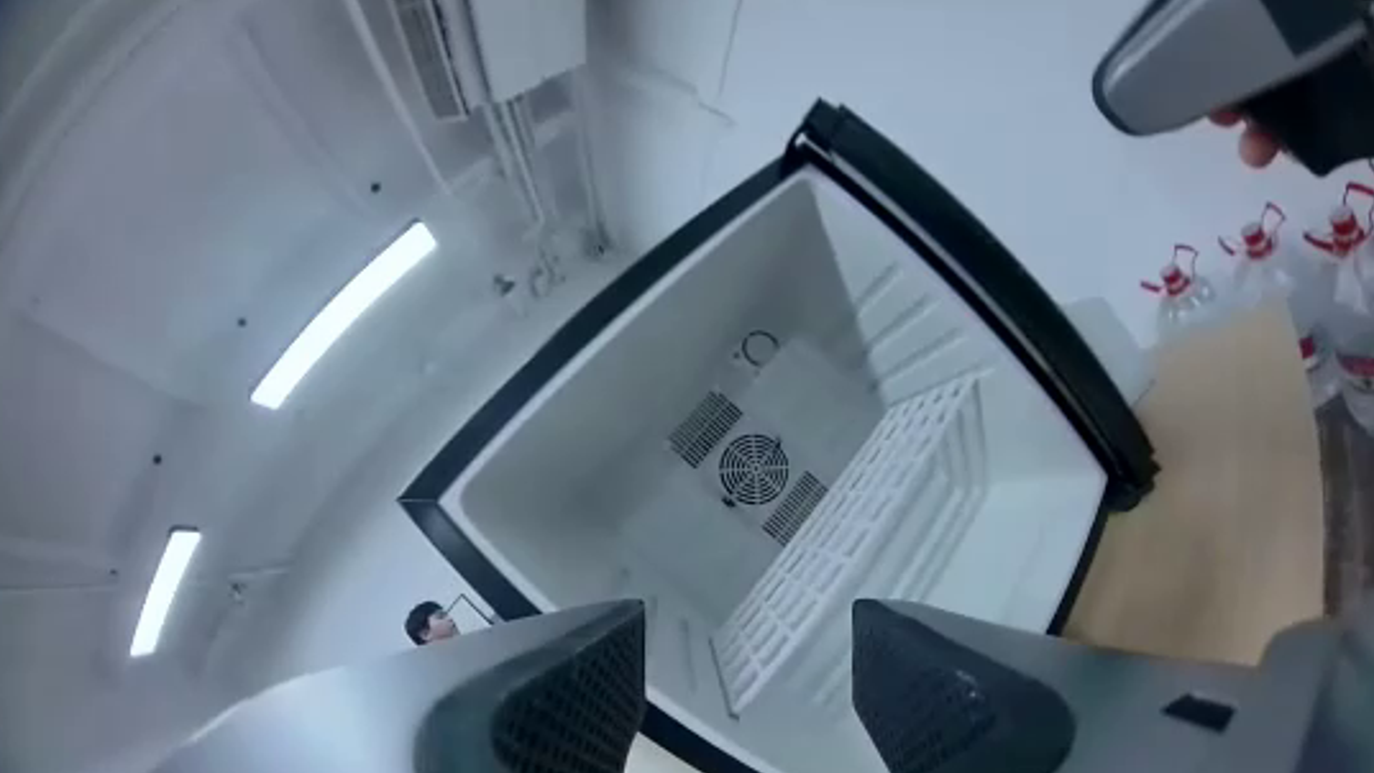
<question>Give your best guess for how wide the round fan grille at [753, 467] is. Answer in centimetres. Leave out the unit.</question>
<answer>8.2</answer>
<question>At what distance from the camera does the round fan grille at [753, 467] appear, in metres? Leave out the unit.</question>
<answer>0.449</answer>
